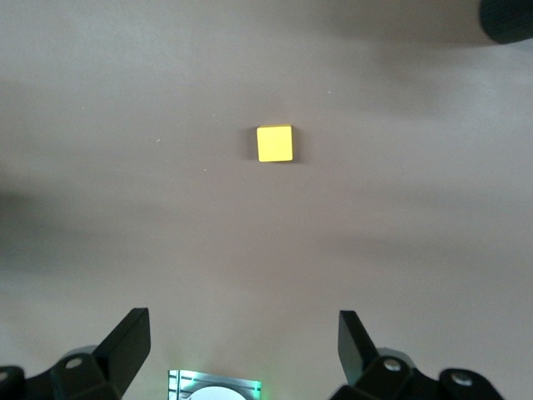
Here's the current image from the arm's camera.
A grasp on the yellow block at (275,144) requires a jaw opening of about 2.1 inches.
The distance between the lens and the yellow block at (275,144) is 18.4 inches.
